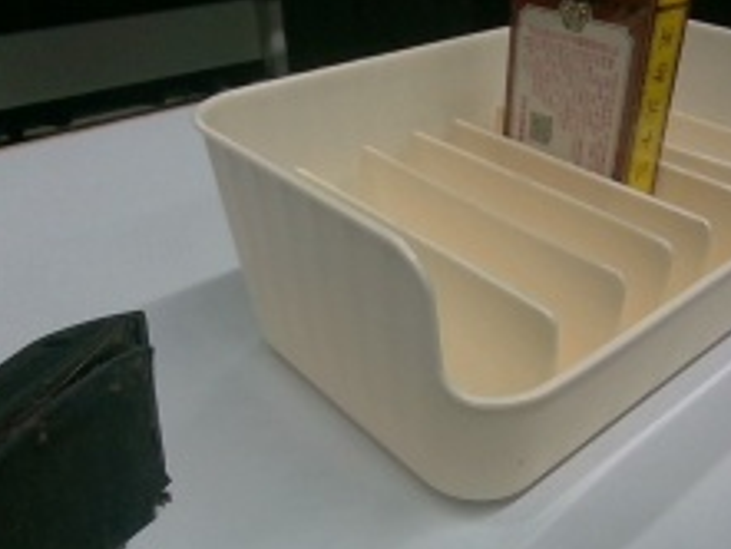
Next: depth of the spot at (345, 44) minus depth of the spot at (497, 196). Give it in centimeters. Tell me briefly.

The spot at (345, 44) sits 187.9 cm further back.

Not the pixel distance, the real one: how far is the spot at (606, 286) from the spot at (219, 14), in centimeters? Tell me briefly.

Straight line: 176.5 cm.

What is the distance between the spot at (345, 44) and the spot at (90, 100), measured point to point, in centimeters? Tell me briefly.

They're about 71.6 cm apart.

